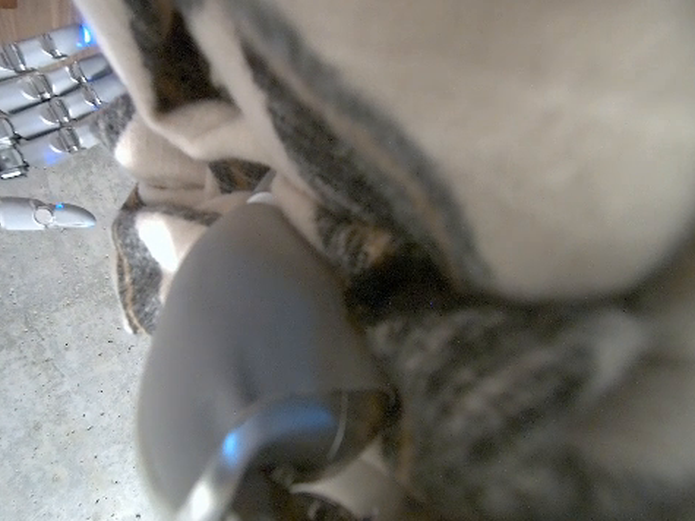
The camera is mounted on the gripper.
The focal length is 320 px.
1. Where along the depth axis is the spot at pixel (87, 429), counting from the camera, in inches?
23.8 inches
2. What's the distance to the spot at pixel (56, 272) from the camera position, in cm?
60.4 centimetres
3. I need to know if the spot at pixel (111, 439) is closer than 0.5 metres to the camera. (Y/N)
N
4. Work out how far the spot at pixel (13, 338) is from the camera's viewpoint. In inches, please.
21.6 inches
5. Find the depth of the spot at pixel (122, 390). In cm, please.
65.2 centimetres
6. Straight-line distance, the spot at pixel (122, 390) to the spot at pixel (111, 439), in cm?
9.6 centimetres
